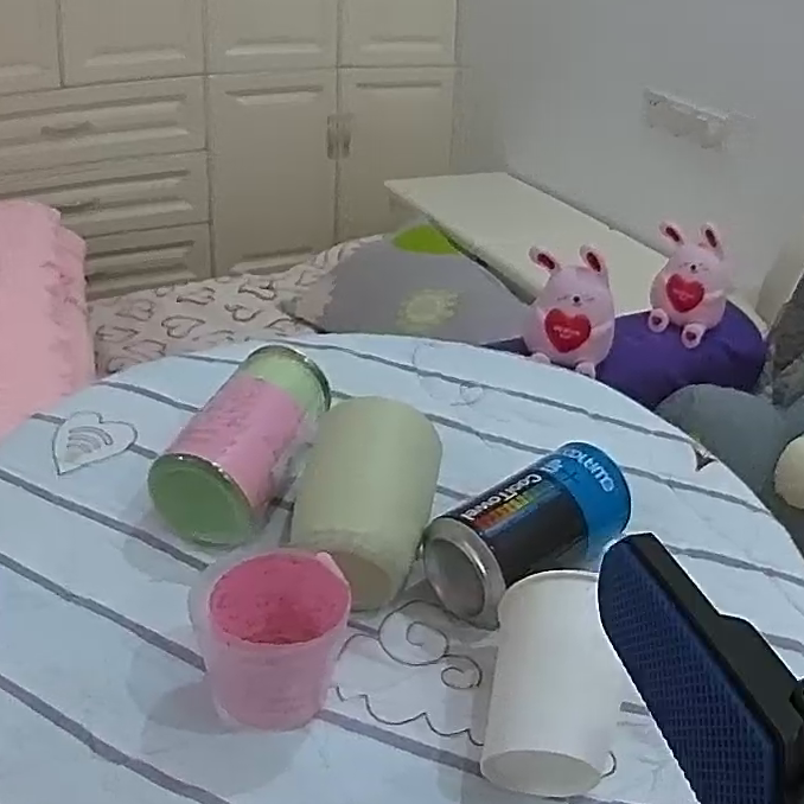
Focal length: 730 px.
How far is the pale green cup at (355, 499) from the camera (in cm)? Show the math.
Actual size ≈ 7.4 cm
Edge pixels: (297, 480), (429, 524)
Apparent size = √((429 − 297)² + (524 − 480)²) = 139 px
Depth = focal length × actual size ÷ apparent size = 730 × 7.4 ÷ 139 = 38.9 cm
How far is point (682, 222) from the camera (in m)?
1.394
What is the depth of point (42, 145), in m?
1.882
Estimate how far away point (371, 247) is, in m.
1.540
